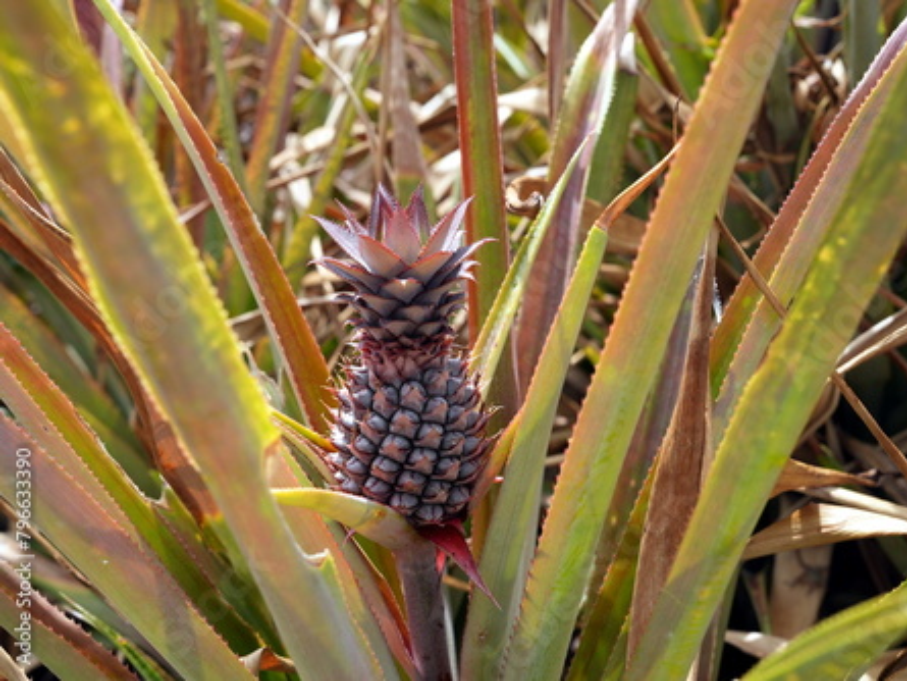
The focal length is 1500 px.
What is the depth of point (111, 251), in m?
0.597
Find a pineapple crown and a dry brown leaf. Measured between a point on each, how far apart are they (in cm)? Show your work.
Pineapple crown: at (402, 268), depth: about 85.1 cm
Dry brown leaf: at (826, 529), depth: about 95.8 cm
Gap in the image plane: about 30.9 cm
Depth gap = 95.8 - 85.1 = 10.7 cm
Straight-line distance = sqrt(gap in the image plane^2 + depth gap^2) = sqrt(30.9^2 + 10.7^2) = 32.7 cm
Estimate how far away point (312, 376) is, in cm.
99.8
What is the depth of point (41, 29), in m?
0.574
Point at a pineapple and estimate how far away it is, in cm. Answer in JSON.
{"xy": [408, 363], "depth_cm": 87.0}
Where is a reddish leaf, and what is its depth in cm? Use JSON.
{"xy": [457, 551], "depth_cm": 84.7}
